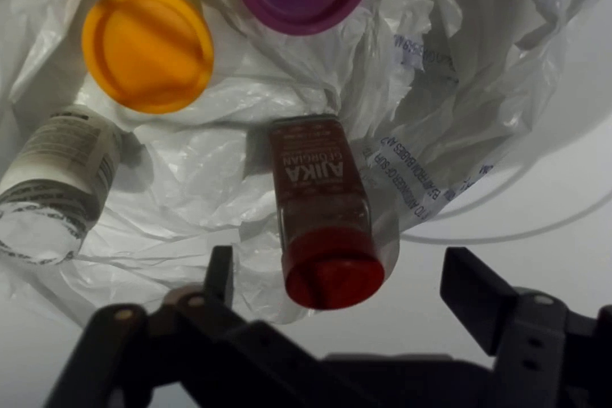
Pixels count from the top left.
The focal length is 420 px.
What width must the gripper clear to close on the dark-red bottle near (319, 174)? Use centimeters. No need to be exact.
4
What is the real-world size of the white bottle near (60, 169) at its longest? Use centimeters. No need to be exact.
9
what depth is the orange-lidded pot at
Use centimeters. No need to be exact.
17
